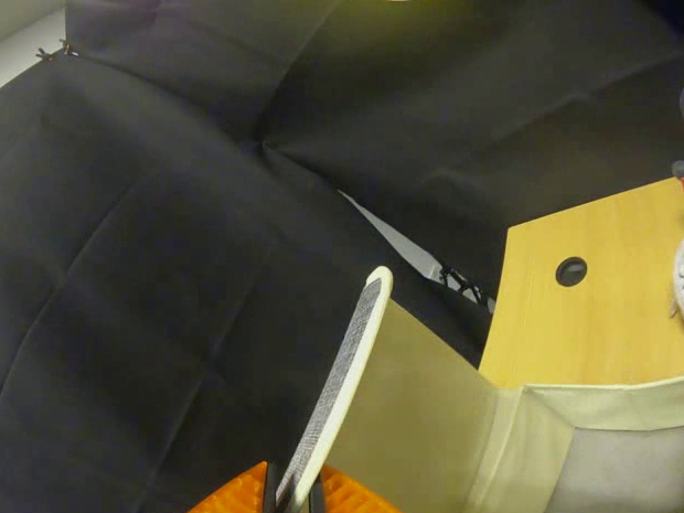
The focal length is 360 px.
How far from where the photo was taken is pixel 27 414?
18.48 inches

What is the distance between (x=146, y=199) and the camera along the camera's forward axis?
78.3 centimetres

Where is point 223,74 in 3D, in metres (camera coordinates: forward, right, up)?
(0.744, -0.257, 0.524)

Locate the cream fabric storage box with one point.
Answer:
(610, 430)

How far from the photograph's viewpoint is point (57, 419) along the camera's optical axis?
505mm

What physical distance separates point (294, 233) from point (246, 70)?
0.479m

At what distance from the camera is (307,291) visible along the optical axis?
854 mm

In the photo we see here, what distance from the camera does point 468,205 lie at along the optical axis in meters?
0.783

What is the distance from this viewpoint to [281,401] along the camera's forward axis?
0.746 m

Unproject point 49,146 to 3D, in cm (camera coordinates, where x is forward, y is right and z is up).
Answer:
(70.1, -75.2, 40.0)

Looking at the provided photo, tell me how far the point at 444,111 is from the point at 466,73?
0.367 ft

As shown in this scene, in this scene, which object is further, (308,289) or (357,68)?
(308,289)

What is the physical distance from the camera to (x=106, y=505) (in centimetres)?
46.7

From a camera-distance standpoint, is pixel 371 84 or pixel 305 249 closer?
pixel 371 84

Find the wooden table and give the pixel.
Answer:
[610,298]

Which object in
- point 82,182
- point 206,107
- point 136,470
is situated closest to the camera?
point 136,470

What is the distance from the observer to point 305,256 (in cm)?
88.1

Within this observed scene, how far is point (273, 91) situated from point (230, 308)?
58.9 centimetres

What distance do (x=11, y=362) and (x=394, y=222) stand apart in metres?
1.019
